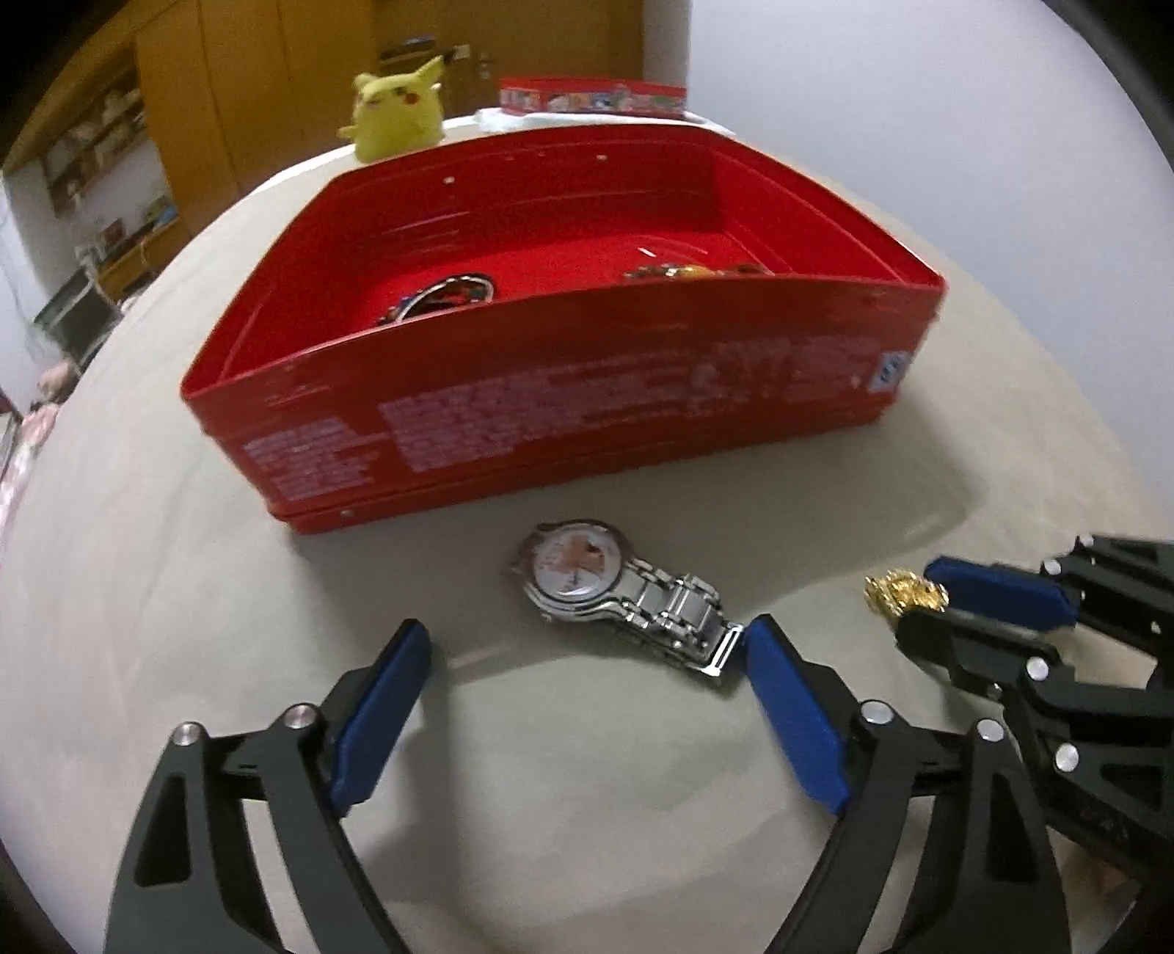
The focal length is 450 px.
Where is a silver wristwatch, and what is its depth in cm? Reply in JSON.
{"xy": [624, 599], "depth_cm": 11.1}
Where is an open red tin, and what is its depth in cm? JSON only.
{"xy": [558, 397], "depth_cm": 11.4}
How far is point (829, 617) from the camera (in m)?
0.12
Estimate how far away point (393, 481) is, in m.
0.12
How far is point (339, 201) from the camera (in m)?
0.20
